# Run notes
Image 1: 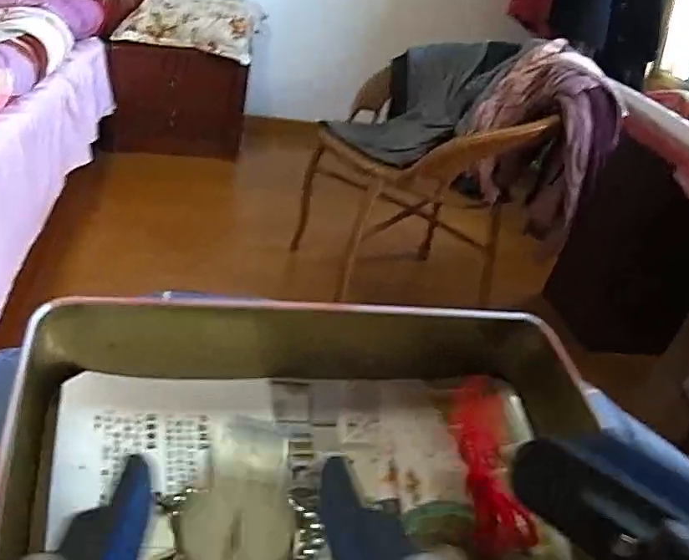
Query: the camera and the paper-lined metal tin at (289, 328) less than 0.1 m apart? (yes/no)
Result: No
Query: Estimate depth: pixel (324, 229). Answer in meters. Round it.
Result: About 1.6 m
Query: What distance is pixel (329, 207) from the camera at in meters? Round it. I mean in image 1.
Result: About 1.8 m
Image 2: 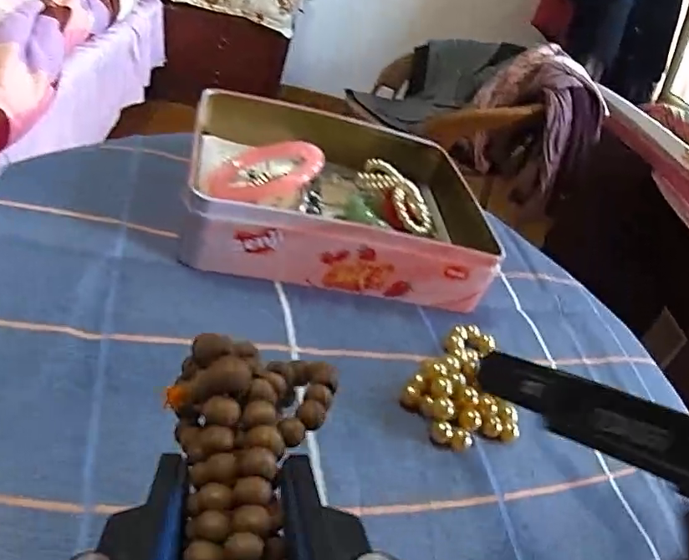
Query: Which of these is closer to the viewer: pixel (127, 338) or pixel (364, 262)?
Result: Pixel (127, 338)
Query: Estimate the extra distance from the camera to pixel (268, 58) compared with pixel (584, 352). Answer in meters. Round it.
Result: About 1.6 m
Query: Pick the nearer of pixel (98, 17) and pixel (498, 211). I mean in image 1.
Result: Pixel (498, 211)
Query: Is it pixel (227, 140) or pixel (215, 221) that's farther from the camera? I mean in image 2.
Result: Pixel (227, 140)
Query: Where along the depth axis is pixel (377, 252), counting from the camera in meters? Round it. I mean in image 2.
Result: About 0.3 m
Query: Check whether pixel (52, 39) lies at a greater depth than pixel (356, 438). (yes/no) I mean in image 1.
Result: Yes
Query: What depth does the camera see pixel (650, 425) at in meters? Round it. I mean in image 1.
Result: About 1.3 m
